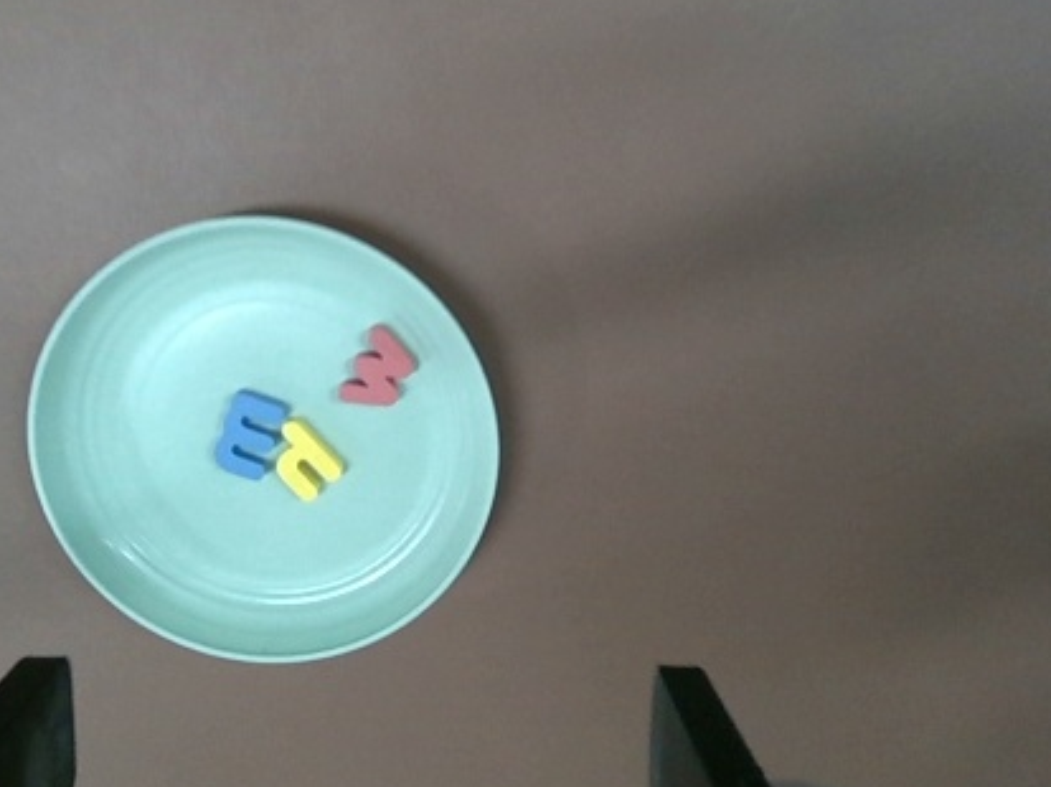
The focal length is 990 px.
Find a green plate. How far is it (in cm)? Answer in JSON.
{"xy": [219, 308], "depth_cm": 42.1}
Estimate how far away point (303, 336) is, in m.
0.42
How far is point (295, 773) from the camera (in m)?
0.48
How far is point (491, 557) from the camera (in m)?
0.45
